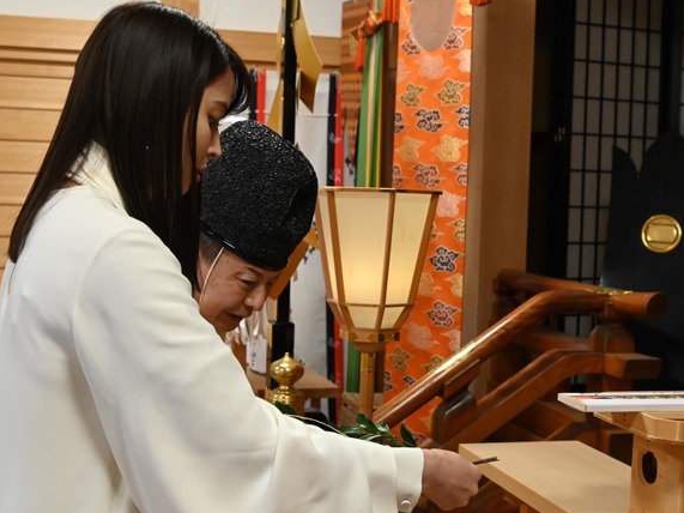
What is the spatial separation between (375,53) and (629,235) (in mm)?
1894

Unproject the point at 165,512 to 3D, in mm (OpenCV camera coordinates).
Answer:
(-237, 344, 1333)

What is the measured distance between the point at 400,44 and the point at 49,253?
450 cm

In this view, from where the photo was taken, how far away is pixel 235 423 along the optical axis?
1.35 m

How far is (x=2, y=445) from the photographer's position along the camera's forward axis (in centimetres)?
140

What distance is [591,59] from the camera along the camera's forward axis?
23.5ft

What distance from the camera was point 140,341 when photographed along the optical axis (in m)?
1.32

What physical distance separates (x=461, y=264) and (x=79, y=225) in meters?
4.21

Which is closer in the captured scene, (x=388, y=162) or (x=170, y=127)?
(x=170, y=127)

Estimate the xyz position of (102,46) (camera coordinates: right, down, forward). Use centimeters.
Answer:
(-35, -31, 147)

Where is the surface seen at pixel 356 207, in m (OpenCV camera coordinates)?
(0.04, -0.15, 3.07)

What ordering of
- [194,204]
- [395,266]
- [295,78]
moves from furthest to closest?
[295,78], [395,266], [194,204]

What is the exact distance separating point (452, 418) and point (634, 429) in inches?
76.9

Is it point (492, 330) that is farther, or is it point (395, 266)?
point (492, 330)

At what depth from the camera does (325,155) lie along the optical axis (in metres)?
6.11

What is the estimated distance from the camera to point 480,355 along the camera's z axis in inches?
163

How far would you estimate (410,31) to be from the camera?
561cm

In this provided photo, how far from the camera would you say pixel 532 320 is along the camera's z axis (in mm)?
4410

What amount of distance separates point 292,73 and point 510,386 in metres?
1.62

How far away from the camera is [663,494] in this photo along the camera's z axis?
6.33 ft

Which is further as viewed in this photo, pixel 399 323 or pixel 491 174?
pixel 491 174

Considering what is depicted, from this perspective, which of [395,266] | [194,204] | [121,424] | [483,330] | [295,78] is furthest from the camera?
[483,330]

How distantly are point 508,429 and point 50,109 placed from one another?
3.29 meters
